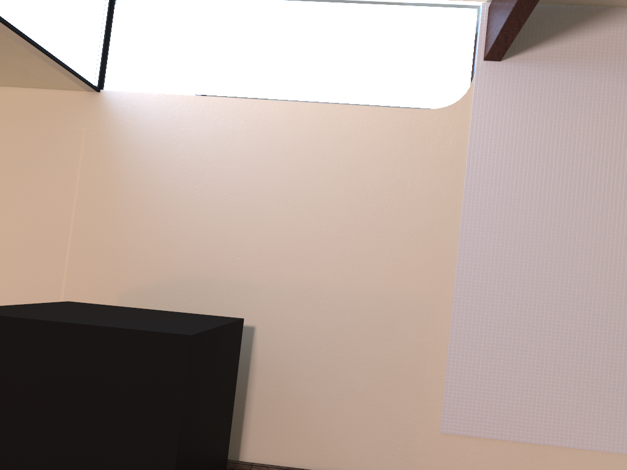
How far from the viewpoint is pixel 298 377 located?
2841 millimetres

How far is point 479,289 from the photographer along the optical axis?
2.77m

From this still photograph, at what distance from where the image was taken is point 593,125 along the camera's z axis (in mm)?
2780

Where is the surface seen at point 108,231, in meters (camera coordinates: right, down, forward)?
(-1.12, -0.14, 2.96)

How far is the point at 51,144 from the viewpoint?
3.03m

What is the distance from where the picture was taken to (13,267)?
300 centimetres

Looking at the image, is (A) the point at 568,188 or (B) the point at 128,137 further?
(B) the point at 128,137

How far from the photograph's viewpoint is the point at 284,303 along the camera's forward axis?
2856 mm

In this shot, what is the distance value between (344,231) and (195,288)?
2.79 feet

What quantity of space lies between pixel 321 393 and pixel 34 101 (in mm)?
2280

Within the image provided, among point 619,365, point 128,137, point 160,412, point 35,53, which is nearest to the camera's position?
point 160,412

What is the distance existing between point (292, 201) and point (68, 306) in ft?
3.94

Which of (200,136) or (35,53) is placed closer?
(35,53)

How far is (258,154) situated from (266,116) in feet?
0.70

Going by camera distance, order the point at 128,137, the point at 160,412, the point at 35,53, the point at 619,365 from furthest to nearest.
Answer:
the point at 128,137 → the point at 619,365 → the point at 35,53 → the point at 160,412

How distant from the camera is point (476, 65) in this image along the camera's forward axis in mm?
2868

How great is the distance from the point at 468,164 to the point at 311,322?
116 cm

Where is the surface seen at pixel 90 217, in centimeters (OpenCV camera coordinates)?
(-122, -21, 297)

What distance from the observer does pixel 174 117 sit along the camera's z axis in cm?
298

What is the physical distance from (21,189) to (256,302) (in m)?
1.47

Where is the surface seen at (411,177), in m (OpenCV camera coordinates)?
(0.51, -0.42, 2.84)

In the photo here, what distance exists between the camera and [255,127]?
294 cm

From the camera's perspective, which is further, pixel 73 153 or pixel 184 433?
pixel 73 153
